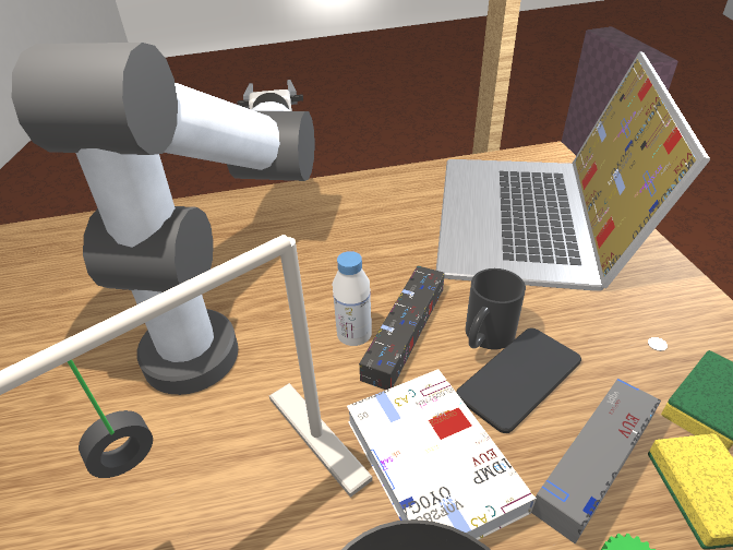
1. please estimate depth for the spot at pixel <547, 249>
848 mm
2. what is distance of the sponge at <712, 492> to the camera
539 mm
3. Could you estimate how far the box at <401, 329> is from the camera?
699 mm
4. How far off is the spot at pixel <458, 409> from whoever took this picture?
609 mm
